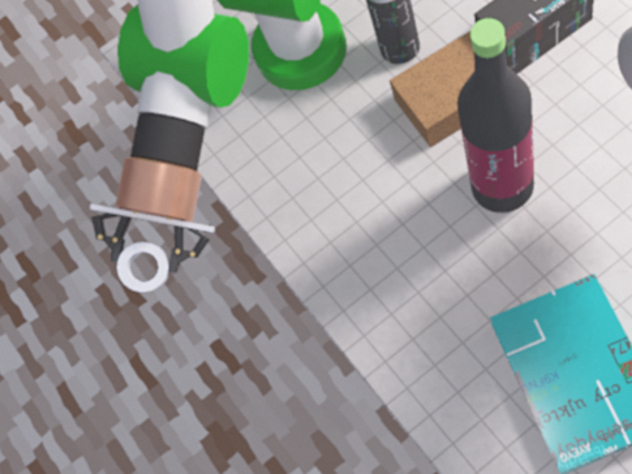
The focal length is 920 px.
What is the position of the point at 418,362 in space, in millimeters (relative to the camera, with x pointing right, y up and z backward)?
(116, -142, -1022)

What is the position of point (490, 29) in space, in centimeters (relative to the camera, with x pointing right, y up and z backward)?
(15.7, 18.7, -82.0)

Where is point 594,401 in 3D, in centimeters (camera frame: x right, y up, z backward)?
(29.3, -17.3, -93.8)

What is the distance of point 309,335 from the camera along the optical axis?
189.2 cm

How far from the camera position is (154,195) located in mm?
931

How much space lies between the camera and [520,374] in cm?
96.8

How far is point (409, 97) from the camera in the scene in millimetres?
1109

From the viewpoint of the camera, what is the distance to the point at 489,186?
1.016 meters

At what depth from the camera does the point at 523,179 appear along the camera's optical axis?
1010mm

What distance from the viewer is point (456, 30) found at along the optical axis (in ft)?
3.903

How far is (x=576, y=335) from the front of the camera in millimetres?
971

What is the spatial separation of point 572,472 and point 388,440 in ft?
2.799

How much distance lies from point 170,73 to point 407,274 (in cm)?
35.1

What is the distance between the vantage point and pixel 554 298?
3.258ft
